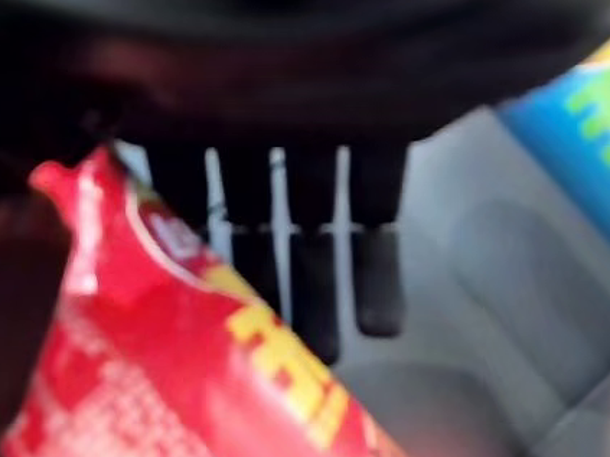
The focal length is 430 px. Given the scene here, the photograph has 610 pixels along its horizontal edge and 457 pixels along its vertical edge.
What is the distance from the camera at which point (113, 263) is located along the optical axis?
0.306ft

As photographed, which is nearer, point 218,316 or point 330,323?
point 218,316

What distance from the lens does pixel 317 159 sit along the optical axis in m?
0.103

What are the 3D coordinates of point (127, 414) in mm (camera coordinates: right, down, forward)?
(-35, 36, 84)

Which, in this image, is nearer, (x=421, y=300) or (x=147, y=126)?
(x=147, y=126)

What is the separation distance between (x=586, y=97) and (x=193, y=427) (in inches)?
6.01

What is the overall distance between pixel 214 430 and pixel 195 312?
2.3 cm

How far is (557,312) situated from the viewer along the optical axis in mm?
252

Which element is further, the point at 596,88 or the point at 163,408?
the point at 596,88

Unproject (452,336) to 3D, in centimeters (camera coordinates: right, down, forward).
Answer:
(8.3, 6.1, 24.6)

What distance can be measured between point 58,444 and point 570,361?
25.5 cm

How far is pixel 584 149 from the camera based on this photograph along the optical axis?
15.0 centimetres

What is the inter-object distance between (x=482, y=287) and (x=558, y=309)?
44mm

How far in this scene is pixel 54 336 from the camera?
0.088 meters

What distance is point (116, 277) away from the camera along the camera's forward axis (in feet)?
0.303

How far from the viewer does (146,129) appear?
7.1 centimetres

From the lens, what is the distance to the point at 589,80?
14.4 centimetres
